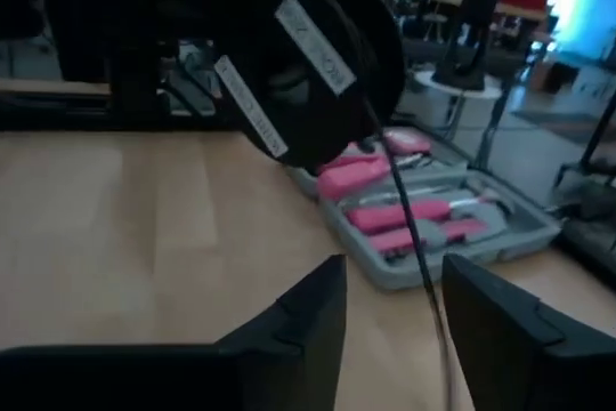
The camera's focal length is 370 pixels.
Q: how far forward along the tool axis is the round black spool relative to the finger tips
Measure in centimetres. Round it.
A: 4 centimetres
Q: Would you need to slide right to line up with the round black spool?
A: no
